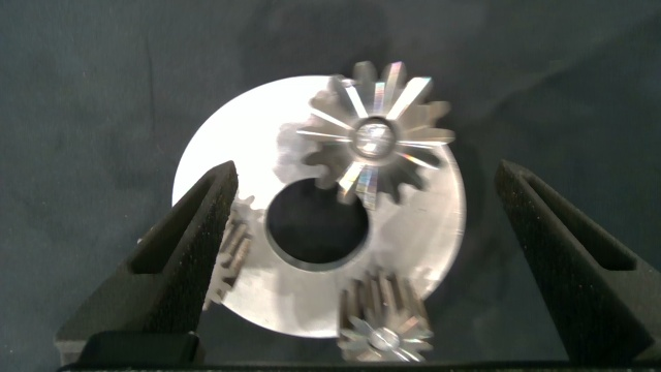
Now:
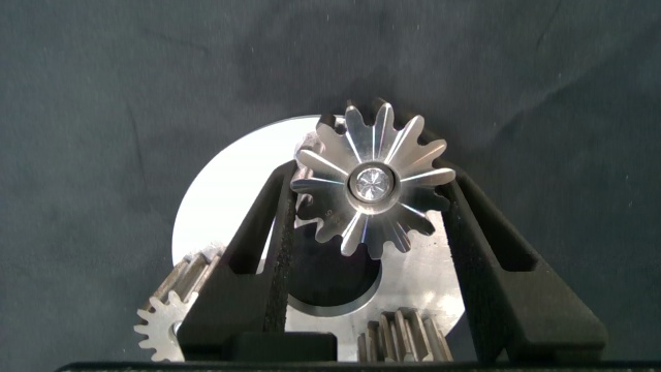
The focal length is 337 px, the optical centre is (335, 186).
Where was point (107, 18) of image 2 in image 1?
out of view
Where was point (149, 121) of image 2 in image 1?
[166, 60]
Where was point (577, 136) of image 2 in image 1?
[563, 122]
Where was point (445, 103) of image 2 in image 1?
[447, 76]
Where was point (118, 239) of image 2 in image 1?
[119, 175]
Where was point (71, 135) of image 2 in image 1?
[87, 65]
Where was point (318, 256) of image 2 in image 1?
[311, 213]
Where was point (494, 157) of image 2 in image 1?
[486, 133]
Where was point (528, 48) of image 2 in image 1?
[528, 33]
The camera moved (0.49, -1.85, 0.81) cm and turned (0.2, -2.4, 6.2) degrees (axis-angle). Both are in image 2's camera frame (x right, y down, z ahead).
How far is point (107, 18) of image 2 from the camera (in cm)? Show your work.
Same point in image 1: out of view, so can't triangulate
Depth ≈ 12.3 cm
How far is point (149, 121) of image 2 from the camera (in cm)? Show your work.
Same point in image 1: (166, 60)
Lens distortion: small
Without the rotation = (166, 60) rotated by (-0.2, 2.4, -6.2) degrees = (171, 82)
Parallax in y = 82 − 121 = -39 px
Pixels from centre = 82 − 186 = -104 px
Depth = (focal length × move down − pixels from centre × move ahead) ÷ parallax = (337 × (-1.85) − (-104) × 0.81) ÷ (-39) = (-623.45 − (-84.24)) ÷ (-39) = -539.21 ÷ (-39) = 13.8 cm
